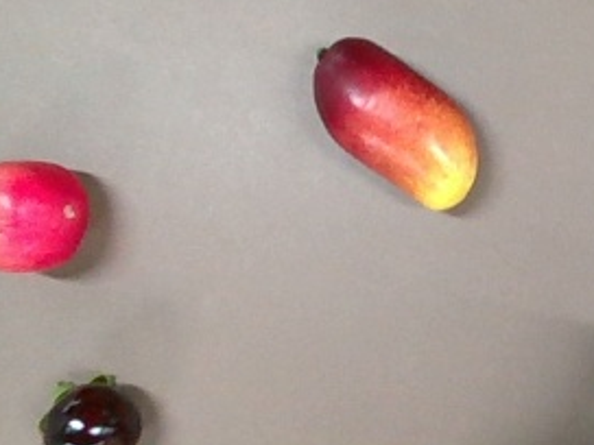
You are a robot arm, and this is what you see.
### Between pixel column 158, row 186 and pixel column 409, row 27, how far is it? [inches]
They're about 7.8 in apart.

### How far away does the small dark fruit located at column 90, row 426 sit from the point where this was shot? [inches]
It's roughly 21.6 in from the lens.

### How far does the camera sit from pixel column 158, row 186? [inches]
I'd estimate 23.0 in.

### From this vantage point, how far off is pixel column 398, row 27? [inches]
Estimated at 21.4 in.

### Compute the depth of pixel column 121, row 44 in camera coordinates. [inches]
About 23.3 in.

